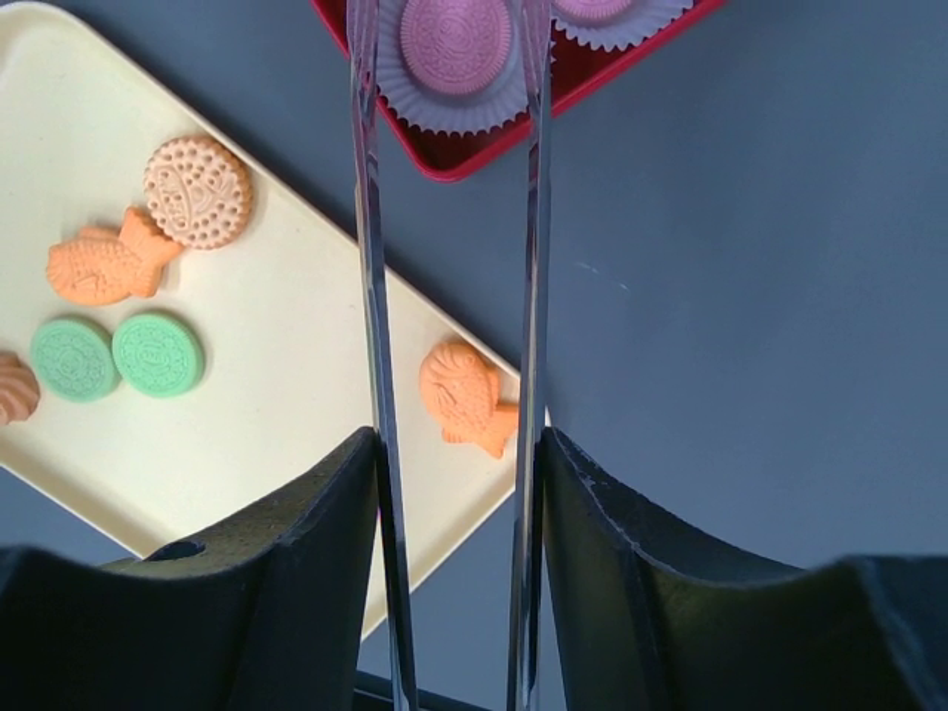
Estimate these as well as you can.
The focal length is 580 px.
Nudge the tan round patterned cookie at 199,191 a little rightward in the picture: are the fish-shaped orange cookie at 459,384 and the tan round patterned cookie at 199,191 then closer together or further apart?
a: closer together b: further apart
a: closer together

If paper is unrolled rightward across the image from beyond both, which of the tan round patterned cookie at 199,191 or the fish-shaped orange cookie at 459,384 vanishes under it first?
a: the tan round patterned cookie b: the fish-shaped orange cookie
a: the tan round patterned cookie

